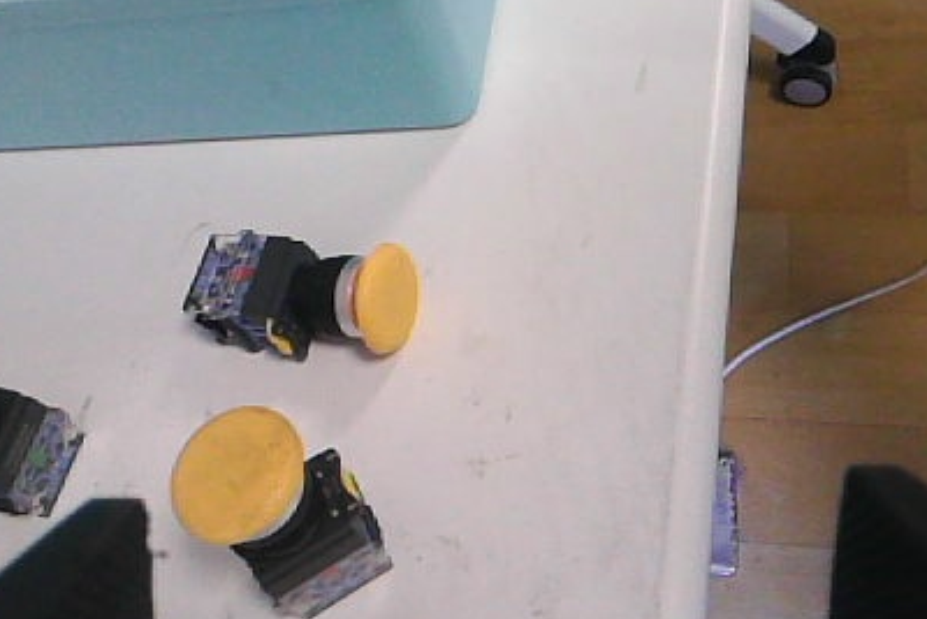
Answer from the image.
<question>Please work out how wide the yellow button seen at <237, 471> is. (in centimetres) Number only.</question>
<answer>3.6</answer>
